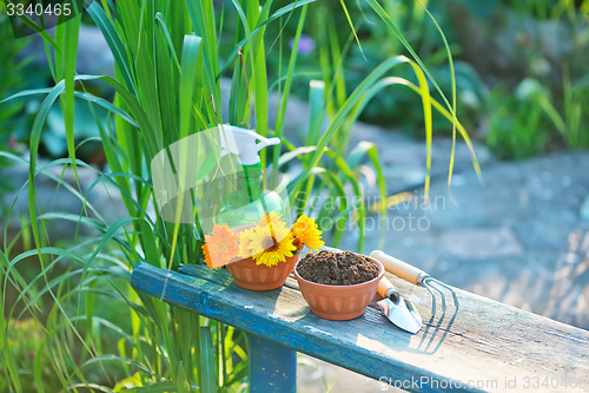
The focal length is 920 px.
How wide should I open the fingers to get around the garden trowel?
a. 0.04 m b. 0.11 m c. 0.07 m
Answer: a
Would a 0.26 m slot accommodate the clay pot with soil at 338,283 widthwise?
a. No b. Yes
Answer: b
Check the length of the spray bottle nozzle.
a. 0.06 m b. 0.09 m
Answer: b
